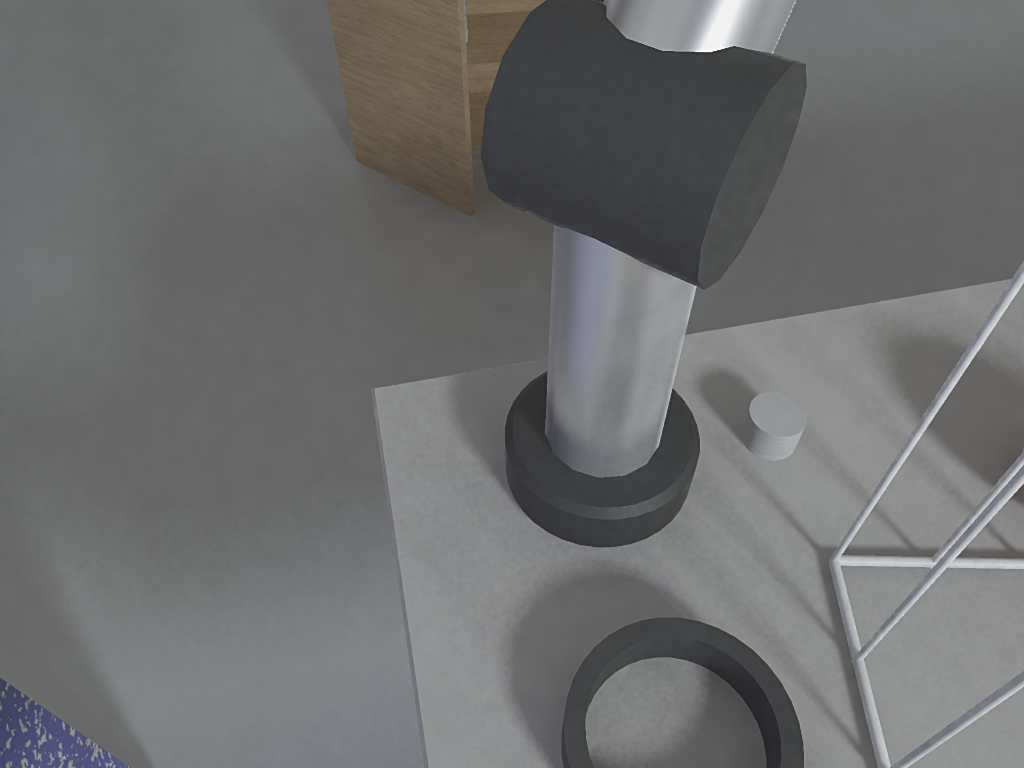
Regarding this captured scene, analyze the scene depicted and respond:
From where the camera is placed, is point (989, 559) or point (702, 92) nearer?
point (702, 92)

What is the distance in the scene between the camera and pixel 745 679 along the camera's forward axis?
13.26 inches

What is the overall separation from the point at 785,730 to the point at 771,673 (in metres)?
0.022

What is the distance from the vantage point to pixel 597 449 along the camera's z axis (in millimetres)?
361

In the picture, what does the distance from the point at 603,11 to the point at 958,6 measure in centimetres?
241.2

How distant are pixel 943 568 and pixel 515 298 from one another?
1.230 metres

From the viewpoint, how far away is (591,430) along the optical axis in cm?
35.2

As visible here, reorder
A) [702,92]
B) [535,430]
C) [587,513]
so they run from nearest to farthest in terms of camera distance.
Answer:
1. [702,92]
2. [587,513]
3. [535,430]

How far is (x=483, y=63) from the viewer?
1618mm

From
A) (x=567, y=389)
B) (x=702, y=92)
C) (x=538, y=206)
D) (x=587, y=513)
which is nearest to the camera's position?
(x=702, y=92)

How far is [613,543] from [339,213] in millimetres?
1382

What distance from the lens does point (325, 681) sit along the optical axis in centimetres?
104.8

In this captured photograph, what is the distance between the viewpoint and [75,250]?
157.5cm

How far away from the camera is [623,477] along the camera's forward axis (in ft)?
1.238

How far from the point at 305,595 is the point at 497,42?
1.168 meters

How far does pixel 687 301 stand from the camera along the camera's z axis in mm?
304

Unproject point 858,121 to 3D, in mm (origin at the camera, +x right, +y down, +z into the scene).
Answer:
(785, -595, 1830)

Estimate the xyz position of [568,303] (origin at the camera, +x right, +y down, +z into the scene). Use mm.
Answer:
(21, -30, 304)

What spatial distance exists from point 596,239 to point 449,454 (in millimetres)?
190

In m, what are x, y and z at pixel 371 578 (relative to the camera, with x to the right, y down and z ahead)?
(-0.198, 0.274, 1.138)

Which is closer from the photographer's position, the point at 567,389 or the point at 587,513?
the point at 567,389

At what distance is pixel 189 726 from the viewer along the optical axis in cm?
101.4
